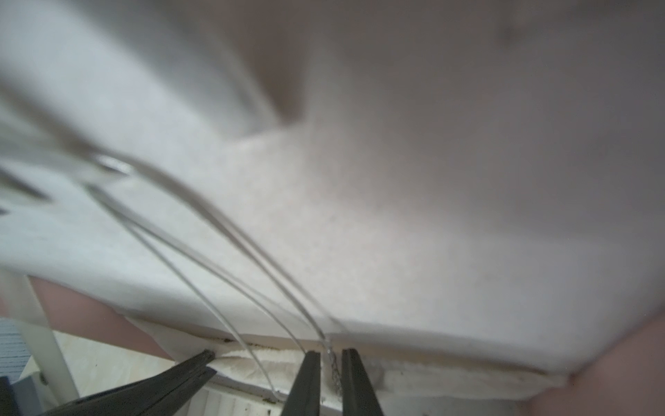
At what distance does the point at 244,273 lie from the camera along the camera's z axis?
76mm

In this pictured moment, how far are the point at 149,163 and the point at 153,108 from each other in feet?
0.034

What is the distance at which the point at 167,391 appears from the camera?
108mm

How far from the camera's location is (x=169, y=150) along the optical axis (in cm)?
4.2

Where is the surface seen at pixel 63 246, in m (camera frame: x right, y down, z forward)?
(-0.093, 0.009, 0.081)

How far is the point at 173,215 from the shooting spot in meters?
0.055

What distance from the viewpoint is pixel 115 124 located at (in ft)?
0.131

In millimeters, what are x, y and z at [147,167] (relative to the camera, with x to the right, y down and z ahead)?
(-35, -9, 44)

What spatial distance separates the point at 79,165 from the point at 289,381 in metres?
0.118

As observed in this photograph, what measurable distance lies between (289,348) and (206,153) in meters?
0.108

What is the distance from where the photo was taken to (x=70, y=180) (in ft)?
0.162

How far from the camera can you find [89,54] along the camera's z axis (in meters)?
0.035

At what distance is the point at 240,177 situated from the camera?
44mm

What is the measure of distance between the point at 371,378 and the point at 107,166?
0.112m
